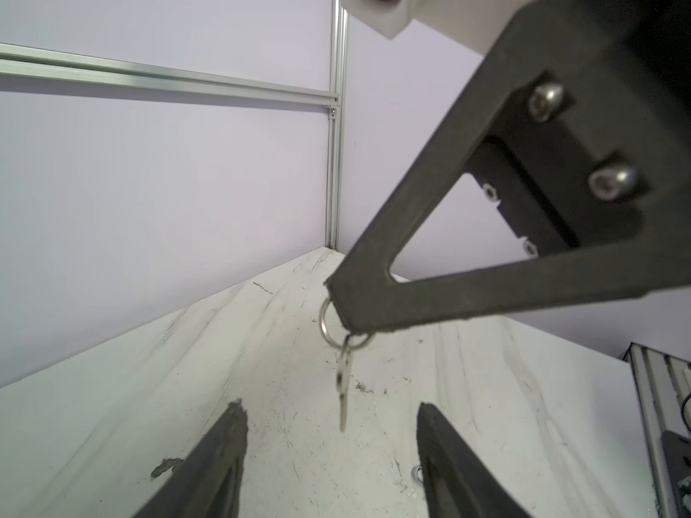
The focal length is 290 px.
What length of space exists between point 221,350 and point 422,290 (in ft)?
1.605

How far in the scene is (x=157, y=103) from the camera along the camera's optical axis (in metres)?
0.464

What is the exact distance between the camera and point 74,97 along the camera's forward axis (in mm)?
384

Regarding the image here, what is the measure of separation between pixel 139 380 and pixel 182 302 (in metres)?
0.197

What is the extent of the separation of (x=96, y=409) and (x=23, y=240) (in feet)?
0.784

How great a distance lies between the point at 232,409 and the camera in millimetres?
88

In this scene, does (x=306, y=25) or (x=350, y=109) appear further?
(x=350, y=109)

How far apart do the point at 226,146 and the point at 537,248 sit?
0.611m

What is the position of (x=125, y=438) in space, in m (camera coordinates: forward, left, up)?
(0.344, 0.265, -0.202)

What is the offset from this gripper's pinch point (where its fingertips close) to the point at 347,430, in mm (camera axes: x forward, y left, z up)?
(281, -6, -155)

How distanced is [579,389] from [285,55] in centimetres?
79.0

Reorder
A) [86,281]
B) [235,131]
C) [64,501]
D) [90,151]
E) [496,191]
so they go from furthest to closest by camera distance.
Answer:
[235,131]
[86,281]
[90,151]
[64,501]
[496,191]

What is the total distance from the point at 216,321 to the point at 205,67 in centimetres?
42.6

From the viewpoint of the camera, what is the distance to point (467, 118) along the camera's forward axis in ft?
0.226

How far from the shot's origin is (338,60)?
2.399 feet

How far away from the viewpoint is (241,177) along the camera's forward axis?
2.058ft

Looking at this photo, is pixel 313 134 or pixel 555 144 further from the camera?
pixel 313 134

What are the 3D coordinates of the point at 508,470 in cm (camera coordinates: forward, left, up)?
(34.9, -18.9, -23.0)

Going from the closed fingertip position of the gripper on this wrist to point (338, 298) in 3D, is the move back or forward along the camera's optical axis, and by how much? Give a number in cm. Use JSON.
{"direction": "back", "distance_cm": 1.9}

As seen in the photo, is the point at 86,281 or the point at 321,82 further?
the point at 321,82

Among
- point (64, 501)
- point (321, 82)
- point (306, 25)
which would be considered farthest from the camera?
point (321, 82)

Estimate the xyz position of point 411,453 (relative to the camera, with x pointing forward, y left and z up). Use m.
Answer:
(0.357, -0.078, -0.219)

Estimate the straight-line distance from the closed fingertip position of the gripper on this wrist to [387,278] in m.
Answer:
0.052

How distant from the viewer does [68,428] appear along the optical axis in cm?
34.9

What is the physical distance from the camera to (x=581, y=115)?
6.3 centimetres

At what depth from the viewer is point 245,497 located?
0.986 ft

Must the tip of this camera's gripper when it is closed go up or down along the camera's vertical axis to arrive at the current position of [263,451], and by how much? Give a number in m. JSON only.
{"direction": "down", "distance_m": 0.163}
